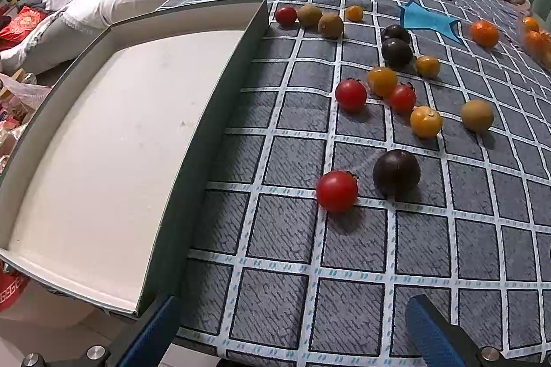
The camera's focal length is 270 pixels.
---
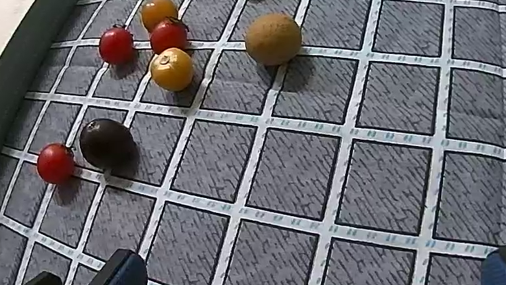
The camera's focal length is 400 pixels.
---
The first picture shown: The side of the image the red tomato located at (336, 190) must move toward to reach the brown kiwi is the right.
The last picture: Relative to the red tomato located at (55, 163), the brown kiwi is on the right in the image.
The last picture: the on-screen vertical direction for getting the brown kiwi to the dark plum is down
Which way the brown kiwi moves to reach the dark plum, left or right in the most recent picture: left.
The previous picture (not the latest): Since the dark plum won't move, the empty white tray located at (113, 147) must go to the right in the image to meet it.
